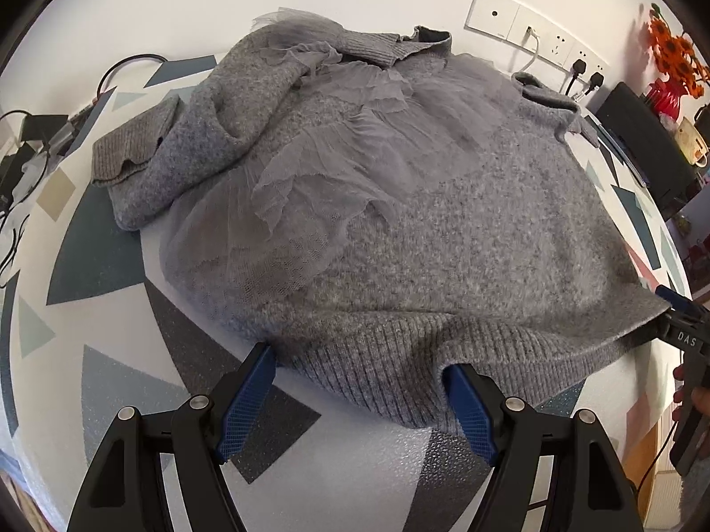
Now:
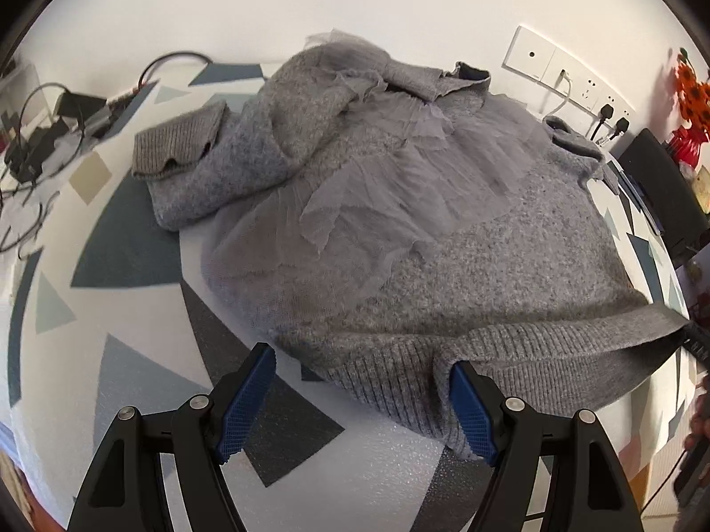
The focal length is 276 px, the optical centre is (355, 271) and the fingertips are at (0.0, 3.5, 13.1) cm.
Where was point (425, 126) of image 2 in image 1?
[382, 90]
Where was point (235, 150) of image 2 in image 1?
[180, 139]
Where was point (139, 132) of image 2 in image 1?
[97, 140]
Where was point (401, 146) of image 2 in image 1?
[357, 112]
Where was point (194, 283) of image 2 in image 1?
[157, 281]
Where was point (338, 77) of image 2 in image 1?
[288, 53]
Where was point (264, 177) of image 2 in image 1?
[211, 161]
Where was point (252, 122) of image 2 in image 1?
[194, 108]
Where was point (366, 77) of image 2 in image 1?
[317, 50]
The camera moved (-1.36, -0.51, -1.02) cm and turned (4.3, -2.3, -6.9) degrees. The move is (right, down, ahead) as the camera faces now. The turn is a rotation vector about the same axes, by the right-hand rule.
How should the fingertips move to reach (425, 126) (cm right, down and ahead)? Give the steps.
Match in image 1: (382, 90)
Lens distortion: too large to triangulate
Estimated depth ≈ 22.2 cm
Right of the camera ≈ 6.4 cm
Down from the camera ≈ -13.3 cm
From the fingertips = (right, down, depth) - fingertips = (6.4, -13.3, 22.2) - (0.0, 3.5, 13.1) = (6.4, -16.8, 9.1) cm
Between the fingers? no
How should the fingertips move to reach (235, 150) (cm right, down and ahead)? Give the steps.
Match in image 1: (180, 139)
Lens distortion: too large to triangulate
Estimated depth ≈ 15.1 cm
Right of the camera ≈ -7.6 cm
Down from the camera ≈ -7.7 cm
From the fingertips = (right, down, depth) - fingertips = (-7.6, -7.7, 15.1) - (0.0, 3.5, 13.1) = (-7.6, -11.2, 2.0) cm
Between the fingers? no
